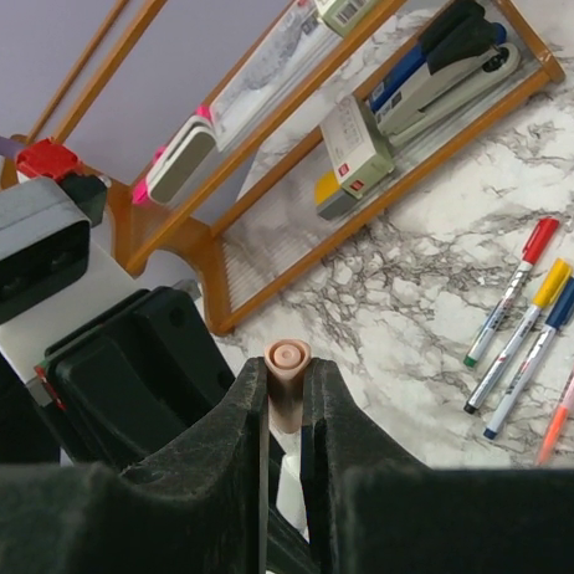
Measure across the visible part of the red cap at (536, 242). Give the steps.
Physical span ≈ 4.2 cm
Endpoints: (525, 261), (552, 218)
Apparent span = sqrt((552 - 525)^2 + (261 - 218)^2) = 51 px
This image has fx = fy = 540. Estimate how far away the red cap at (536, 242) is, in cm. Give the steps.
Distance = focal length * physical span / apparent span = 540 * 4.2 / 51 = 44.5 cm
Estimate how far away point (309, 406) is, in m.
0.107
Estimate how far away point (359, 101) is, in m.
0.621
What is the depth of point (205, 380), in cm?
21.6
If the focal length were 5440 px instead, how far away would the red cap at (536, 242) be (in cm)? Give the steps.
Distance = focal length * physical span / apparent span = 5440 * 4.2 / 51 = 448.0 cm
